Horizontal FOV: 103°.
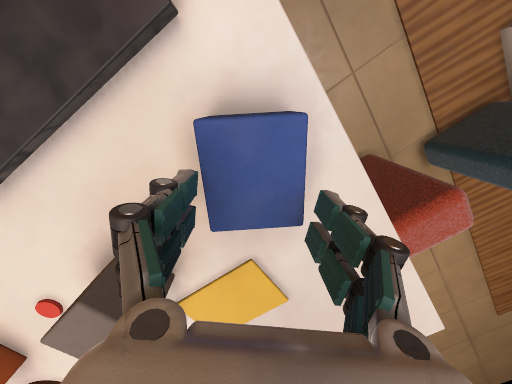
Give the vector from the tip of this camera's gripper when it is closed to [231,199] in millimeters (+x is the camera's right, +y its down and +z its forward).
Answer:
(-19, -12, 11)

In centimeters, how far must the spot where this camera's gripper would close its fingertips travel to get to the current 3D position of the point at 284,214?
2.9

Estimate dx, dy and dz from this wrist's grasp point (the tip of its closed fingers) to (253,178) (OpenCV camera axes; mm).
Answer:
(-2, -28, 5)

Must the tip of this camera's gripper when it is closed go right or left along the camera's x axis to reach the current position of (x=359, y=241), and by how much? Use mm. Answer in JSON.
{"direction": "right", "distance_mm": 51}

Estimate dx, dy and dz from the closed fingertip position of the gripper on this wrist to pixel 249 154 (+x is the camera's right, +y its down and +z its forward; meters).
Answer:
(-0.005, -0.045, -0.002)

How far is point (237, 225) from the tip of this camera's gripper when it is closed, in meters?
0.027

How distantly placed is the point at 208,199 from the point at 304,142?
8.3cm

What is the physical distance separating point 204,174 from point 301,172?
7.2cm

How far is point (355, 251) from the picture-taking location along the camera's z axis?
0.103m

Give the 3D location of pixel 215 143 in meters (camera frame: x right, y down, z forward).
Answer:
(-0.028, -0.034, 0.142)

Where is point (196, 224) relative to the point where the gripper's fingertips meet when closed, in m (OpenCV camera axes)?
(-0.069, 0.020, 0.088)

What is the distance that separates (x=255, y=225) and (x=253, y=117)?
84mm

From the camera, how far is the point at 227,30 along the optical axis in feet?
0.546

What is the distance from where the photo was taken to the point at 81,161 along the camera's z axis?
7.98 inches

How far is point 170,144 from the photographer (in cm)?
20.0

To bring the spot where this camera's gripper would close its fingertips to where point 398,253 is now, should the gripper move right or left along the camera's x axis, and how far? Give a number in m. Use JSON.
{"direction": "right", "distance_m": 0.062}

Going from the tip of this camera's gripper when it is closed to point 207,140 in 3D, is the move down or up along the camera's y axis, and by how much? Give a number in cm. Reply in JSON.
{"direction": "up", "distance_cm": 5.3}

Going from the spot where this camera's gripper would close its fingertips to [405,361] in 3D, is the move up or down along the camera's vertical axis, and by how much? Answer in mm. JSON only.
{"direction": "down", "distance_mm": 20}

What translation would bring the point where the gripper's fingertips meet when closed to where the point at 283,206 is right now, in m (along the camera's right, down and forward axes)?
(0.022, -0.006, 0.015)

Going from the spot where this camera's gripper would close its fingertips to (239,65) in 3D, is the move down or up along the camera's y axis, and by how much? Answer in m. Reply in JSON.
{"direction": "up", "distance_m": 0.127}
